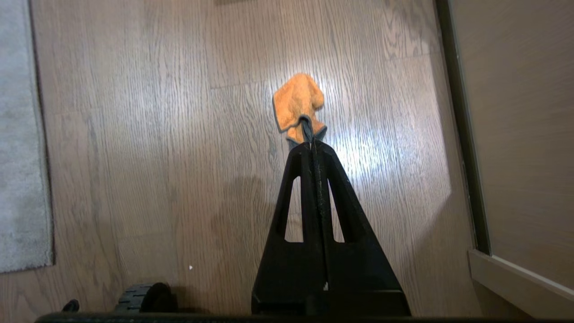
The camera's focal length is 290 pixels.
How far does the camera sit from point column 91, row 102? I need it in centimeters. approximately 64.2 cm
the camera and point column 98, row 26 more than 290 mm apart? yes
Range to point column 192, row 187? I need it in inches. approximately 24.4 in
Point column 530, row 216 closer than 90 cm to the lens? yes
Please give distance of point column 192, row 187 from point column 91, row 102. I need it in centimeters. approximately 30.1 cm
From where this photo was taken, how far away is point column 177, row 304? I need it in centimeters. approximately 60.7 cm
